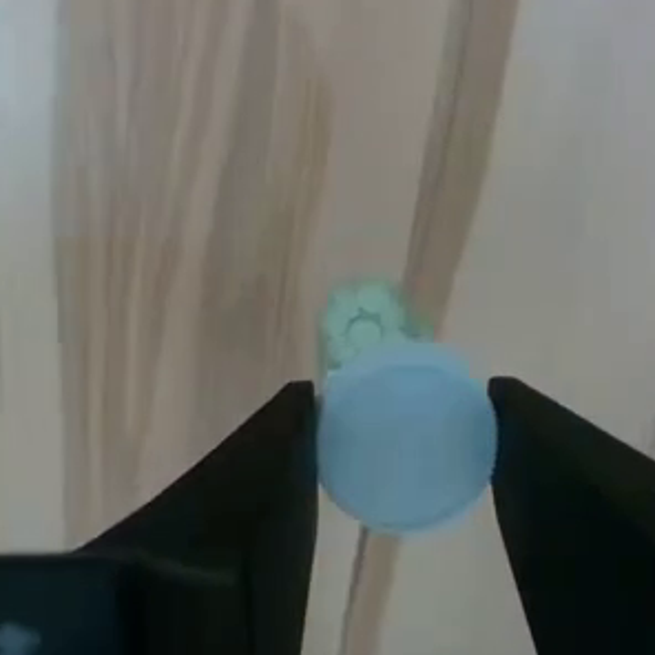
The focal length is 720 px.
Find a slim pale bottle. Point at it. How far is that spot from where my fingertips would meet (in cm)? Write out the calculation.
Where the fingertips would meet: at (400, 414), depth ~ 11.0 cm
Slim pale bottle: at (399, 434), depth ~ 11.0 cm
Forward = object depth - fingertip depth = 11.0 - 11.0 = 0.0 cm
Right of the fingertips ~ 0.0 cm
Down from the fingertips ~ 0.3 cm
Total distance = sqrt(forward**2 + right**2 + down**2) = sqrt(0.0**2 + 0.0**2 + 0.3**2) = 0.3 cm
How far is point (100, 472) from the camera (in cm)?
17.9
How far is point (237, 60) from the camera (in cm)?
16.4
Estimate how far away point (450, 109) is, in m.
0.17
